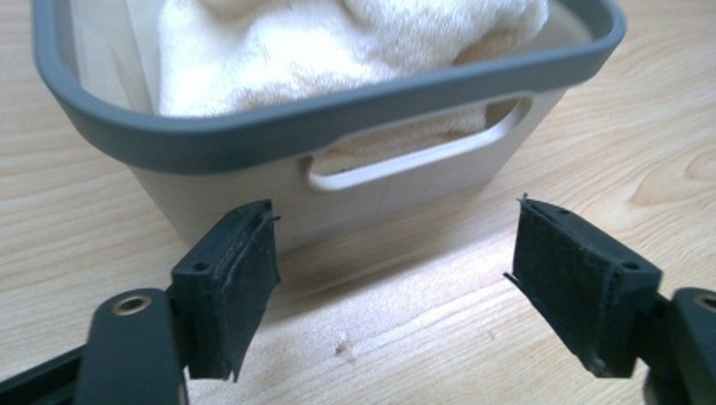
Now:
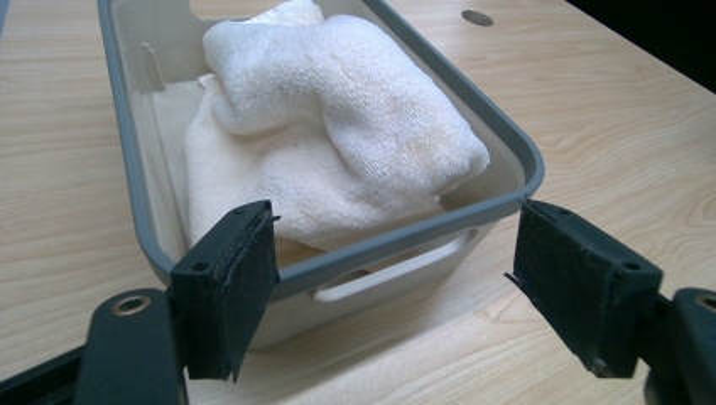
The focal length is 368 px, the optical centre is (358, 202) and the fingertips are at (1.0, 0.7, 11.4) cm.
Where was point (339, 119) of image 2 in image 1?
out of view
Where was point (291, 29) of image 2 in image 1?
out of view
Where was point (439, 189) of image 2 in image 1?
[483, 36]
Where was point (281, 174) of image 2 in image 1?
[268, 37]
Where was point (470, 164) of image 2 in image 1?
[527, 1]
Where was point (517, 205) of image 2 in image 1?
[588, 67]
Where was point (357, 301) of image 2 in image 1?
[369, 201]
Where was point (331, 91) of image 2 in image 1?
out of view
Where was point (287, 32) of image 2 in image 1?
out of view
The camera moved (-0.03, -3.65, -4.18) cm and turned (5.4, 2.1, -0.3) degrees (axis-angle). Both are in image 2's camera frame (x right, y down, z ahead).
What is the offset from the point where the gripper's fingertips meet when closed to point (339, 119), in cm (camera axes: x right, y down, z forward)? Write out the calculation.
Match in image 1: out of view, so can't triangulate
Depth by eye ≈ 17.3 cm
Right of the camera = (x - centre x) · depth / focal length = (339 - 358) · 17.3 / 368 = -0.9 cm
Down from the camera = (y - centre y) · depth / focal length = (119 - 202) · 17.3 / 368 = -3.9 cm
From the fingertips = (right, down, depth) - fingertips = (-0.9, -3.9, 17.3) - (1.0, 0.7, 11.4) = (-1.9, -4.6, 5.9) cm
Between the fingers? no
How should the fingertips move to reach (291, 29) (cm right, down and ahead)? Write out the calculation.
Match in image 1: out of view, so can't triangulate
Depth by eye ≈ 19.7 cm
Right of the camera = (x - centre x) · depth / focal length = (291 - 358) · 19.7 / 368 = -3.6 cm
Down from the camera = (y - centre y) · depth / focal length = (29 - 202) · 19.7 / 368 = -9.3 cm
From the fingertips = (right, down, depth) - fingertips = (-3.6, -9.3, 19.7) - (1.0, 0.7, 11.4) = (-4.6, -10.0, 8.3) cm
Between the fingers? no
